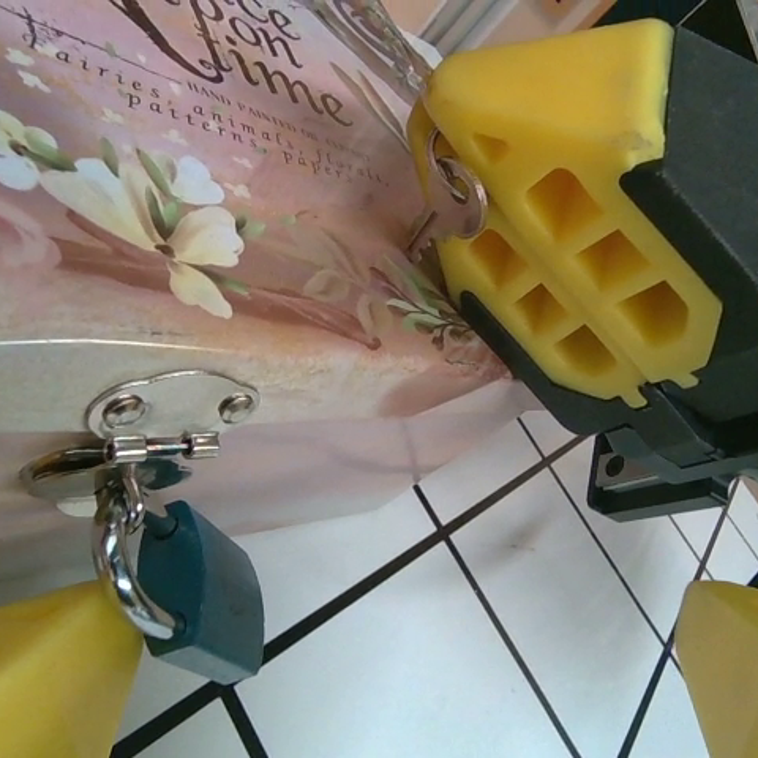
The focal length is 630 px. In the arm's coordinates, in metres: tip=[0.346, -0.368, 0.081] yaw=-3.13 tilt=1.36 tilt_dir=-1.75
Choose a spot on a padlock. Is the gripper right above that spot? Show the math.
Padlock: pixel (204, 594)
Spot straight below the gripper: (183, 732)
Gap right in the image ≈ -0.025 m, after correcting for the viewing angle (in raw pixels, the point is right of the landing spot)
Gap up in the image ≈ 0.000 m
Image right, in the arm's axes = (cos(yaw), sin(yaw)) = (cos(-3.13), sin(-3.13)) = (-1.000, -0.012)
Image up, in the arm's axes = (-sin(yaw), cos(yaw)) = (0.012, -1.000)
Move = gap right · image right + gap up · image up = -0.025 · (-1.000, -0.012) + 0.000 · (0.012, -1.000) = (0.025, 0.000) m
Target = tip + move = (0.346, -0.368) + (0.025, 0.000) = (0.371, -0.368) m
Length of the move = √(0.025² + 0.000²) = 0.025 m
Lined up (within 0.02 m)? 0.025 ≥ 0.02, so no
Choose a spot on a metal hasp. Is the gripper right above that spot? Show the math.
Metal hasp: pixel (166, 414)
Spot straight below the gripper: (183, 732)
Gap right in the image ≈ -0.044 m
Gap up in the image ≈ 0.011 m
Image right, in the arm's axes = (cos(yaw), sin(yaw)) = (cos(-3.13), sin(-3.13)) = (-1.000, -0.012)
Image up, in the arm's axes = (-sin(yaw), cos(yaw)) = (0.012, -1.000)
Move = gap right · image right + gap up · image up = -0.044 · (-1.000, -0.012) + 0.011 · (0.012, -1.000) = (0.044, -0.010) m
Target = tip + move = (0.346, -0.368) + (0.044, -0.010) = (0.390, -0.378) m
Length of the move = √(0.044² + (-0.010)²) = 0.045 m
Lined up (within 0.02 m)? 0.045 ≥ 0.02, so no
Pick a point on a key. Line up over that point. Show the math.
Key: pixel (428, 231)
Spot straight below the gripper: (183, 732)
Gap right in the image ≈ -0.016 m, after correcting for the viewing angle (in raw pixels, the point is right of the landing spot)
Gap up in the image ≈ 0.062 m
Image right, in the arm's axes = (cos(yaw), sin(yaw)) = (cos(-3.13), sin(-3.13)) = (-1.000, -0.012)
Image up, in the arm's axes = (-sin(yaw), cos(yaw)) = (0.012, -1.000)
Move = gap right · image right + gap up · image up = -0.016 · (-1.000, -0.012) + 0.062 · (0.012, -1.000) = (0.017, -0.062) m
Target = tip + move = (0.346, -0.368) + (0.017, -0.062) = (0.363, -0.430) m
Length of the move = √(0.017² + (-0.062)²) = 0.064 m
Already lined up (within 0.02 m)? 0.064 ≥ 0.02, so no
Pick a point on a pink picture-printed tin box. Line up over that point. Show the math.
Pink picture-printed tin box: pixel (213, 237)
Spot straight below the gripper: (183, 732)
Gap right in the image ≈ -0.050 m, after correcting for the viewing angle (in raw pixels, the point is right of the landing spot)
Gap up in the image ≈ 0.033 m
Image right, in the arm's axes = (cos(yaw), sin(yaw)) = (cos(-3.13), sin(-3.13)) = (-1.000, -0.012)
Image up, in the arm's axes = (-sin(yaw), cos(yaw)) = (0.012, -1.000)
Move = gap right · image right + gap up · image up = -0.050 · (-1.000, -0.012) + 0.033 · (0.012, -1.000) = (0.050, -0.032) m
Target = tip + move = (0.346, -0.368) + (0.050, -0.032) = (0.396, -0.400) m
Length of the move = √(0.050² + (-0.032)²) = 0.059 m
Already lined up (within 0.02 m)? 0.059 ≥ 0.02, so no
